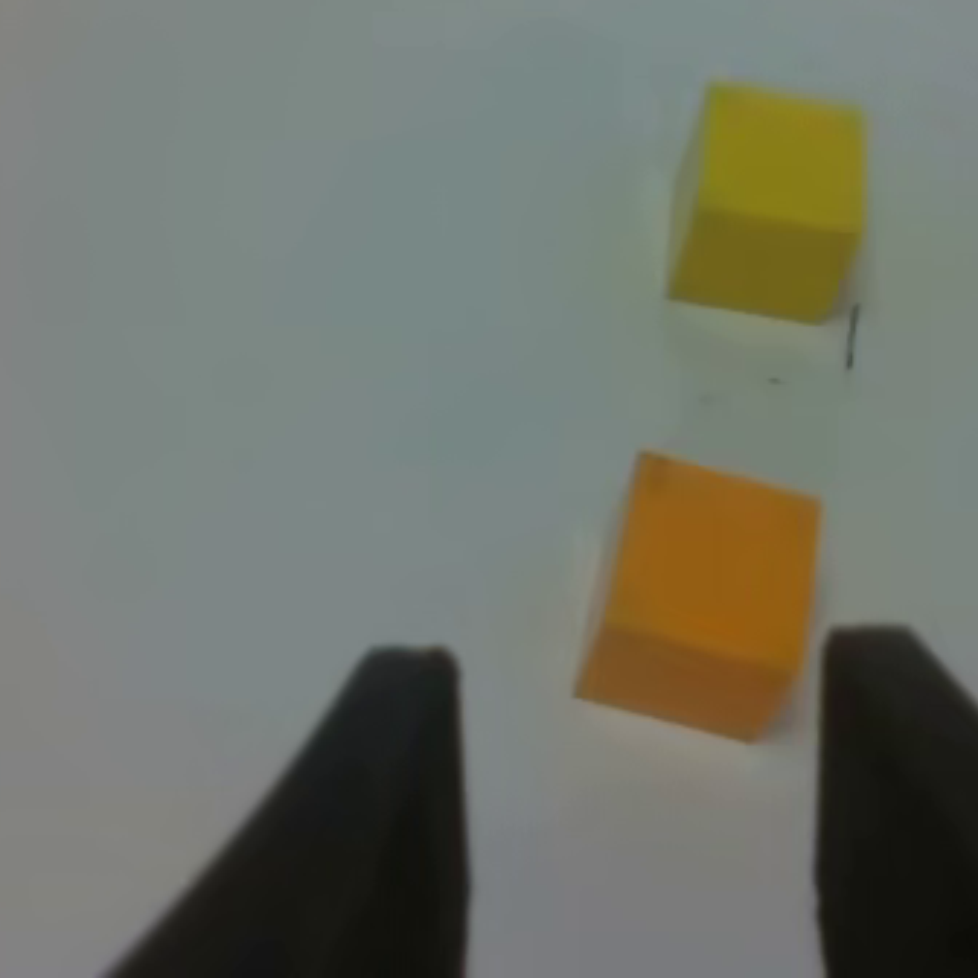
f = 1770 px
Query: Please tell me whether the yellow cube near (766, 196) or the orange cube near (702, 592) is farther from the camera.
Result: yellow cube
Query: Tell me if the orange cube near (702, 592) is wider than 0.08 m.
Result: no
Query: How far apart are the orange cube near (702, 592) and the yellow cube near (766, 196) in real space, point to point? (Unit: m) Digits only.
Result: 0.11
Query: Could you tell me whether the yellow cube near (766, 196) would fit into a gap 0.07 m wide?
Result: yes
